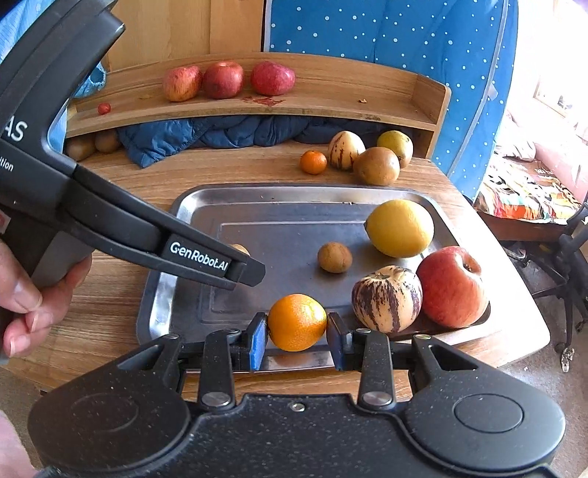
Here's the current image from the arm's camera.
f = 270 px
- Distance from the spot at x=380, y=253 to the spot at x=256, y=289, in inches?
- 4.8in
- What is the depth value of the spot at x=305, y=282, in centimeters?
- 22.8cm
